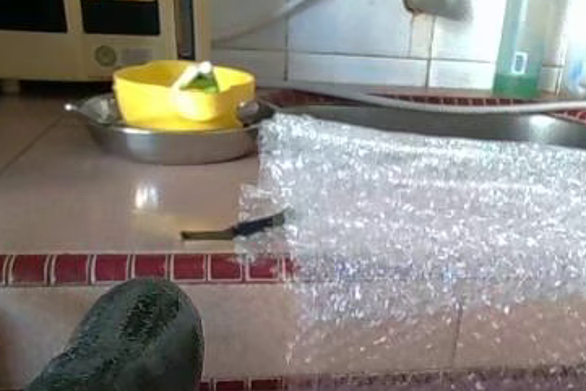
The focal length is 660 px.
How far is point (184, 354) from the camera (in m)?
0.090
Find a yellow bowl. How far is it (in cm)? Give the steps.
Location: (150, 99)
Edges: (116, 95), (254, 95)
Span in the image = 254 - 116 = 138 px
Physical span: about 10.4 cm
Depth = focal length * physical span / span in the image = 660 * 10.4 / 138 = 49.7 cm
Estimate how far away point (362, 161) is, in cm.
43.5
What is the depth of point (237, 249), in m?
0.364
